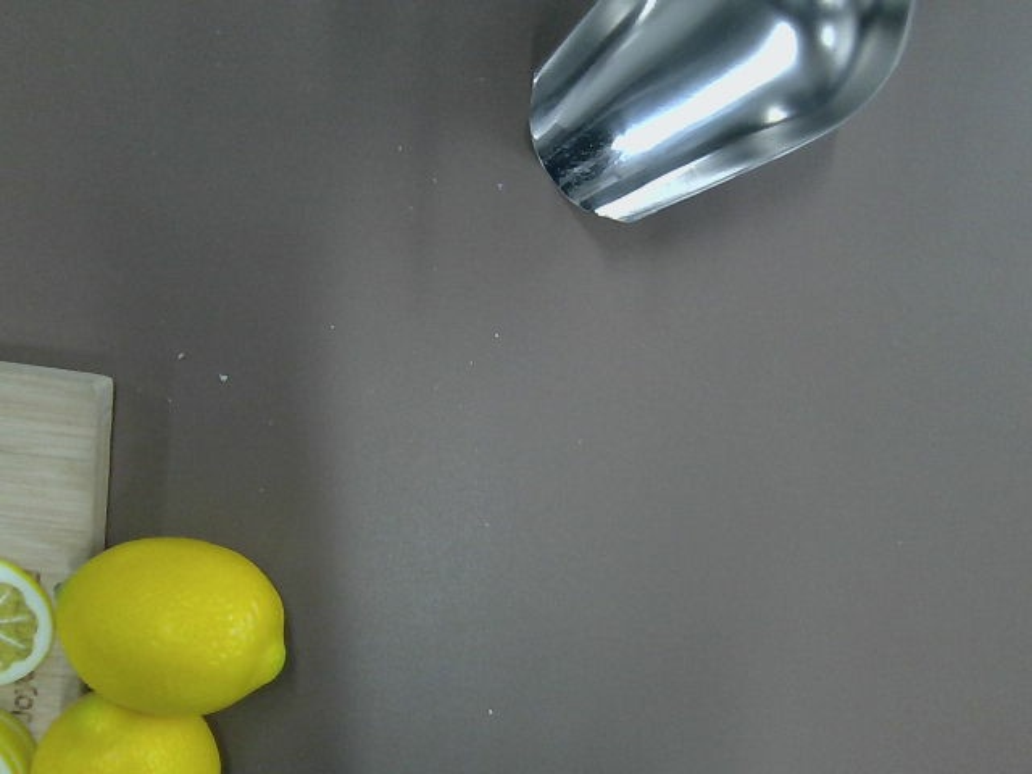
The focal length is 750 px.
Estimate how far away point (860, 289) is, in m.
0.337
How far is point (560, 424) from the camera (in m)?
0.338
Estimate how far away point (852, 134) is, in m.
0.325
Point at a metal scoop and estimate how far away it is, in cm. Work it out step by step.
Pixel: (710, 95)
Opposite edges: (529, 111), (857, 111)
Size in the image = 857 - 529 = 328 px
True size: about 12.9 cm
Depth = focal length * true size / size in the image = 750 * 12.9 / 328 = 29.5 cm
